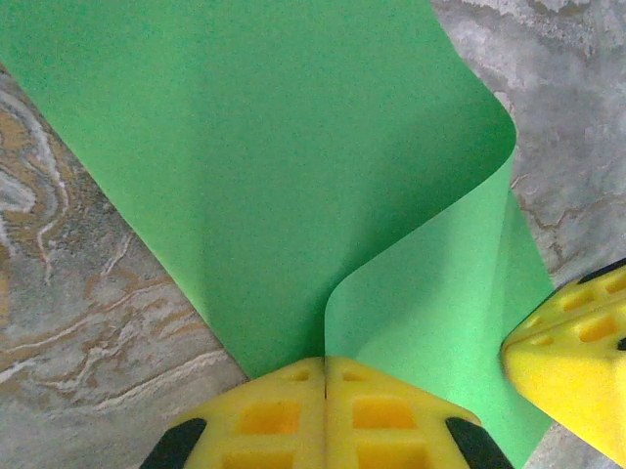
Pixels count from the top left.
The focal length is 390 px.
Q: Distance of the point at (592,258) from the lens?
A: The point at (592,258) sits about 14.8 cm away.
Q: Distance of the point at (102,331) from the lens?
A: The point at (102,331) sits about 7.4 cm away.
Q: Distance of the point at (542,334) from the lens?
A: The point at (542,334) sits about 11.6 cm away.
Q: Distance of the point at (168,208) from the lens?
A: The point at (168,208) sits about 7.7 cm away.
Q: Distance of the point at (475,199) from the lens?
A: The point at (475,199) sits about 11.2 cm away.
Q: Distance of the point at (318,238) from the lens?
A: The point at (318,238) sits about 9.2 cm away.
